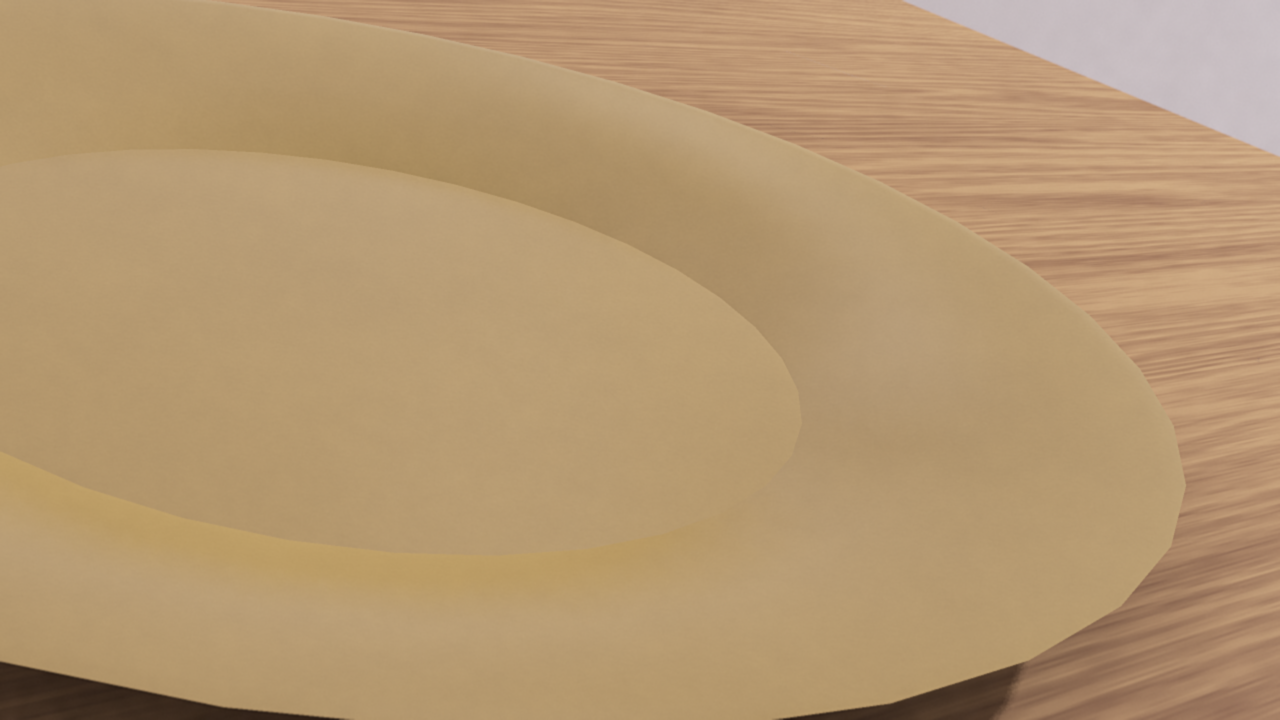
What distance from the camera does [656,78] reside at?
41.0 centimetres

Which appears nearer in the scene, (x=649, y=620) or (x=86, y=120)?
(x=649, y=620)

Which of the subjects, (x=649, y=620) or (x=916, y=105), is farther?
(x=916, y=105)

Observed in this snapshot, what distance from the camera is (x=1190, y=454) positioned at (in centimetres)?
26.4

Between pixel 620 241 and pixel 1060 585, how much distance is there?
123 mm

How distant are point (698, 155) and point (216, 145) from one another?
0.275 feet

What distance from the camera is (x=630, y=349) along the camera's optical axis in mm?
243

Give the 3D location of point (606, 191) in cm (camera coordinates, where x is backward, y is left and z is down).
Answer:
(-29.5, 0.6, -2.9)

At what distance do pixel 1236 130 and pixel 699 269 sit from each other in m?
3.028

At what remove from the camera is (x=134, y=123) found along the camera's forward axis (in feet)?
0.912

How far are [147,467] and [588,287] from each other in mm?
93

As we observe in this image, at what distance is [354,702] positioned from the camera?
0.132 m

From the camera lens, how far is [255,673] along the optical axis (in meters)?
0.134

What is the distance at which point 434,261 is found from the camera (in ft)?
0.844

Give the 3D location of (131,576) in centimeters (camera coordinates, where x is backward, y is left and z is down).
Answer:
(-15.0, 4.4, 1.9)

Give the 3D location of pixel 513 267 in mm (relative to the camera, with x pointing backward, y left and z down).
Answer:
(-262, 19, -14)

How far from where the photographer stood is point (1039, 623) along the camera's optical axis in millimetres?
168

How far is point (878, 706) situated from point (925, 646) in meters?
0.021

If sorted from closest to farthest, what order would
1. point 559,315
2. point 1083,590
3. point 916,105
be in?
point 1083,590 → point 559,315 → point 916,105

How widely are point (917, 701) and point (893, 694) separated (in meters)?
0.033

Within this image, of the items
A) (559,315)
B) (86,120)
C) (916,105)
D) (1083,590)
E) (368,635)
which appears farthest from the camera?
(916,105)

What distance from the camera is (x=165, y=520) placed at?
0.172 metres
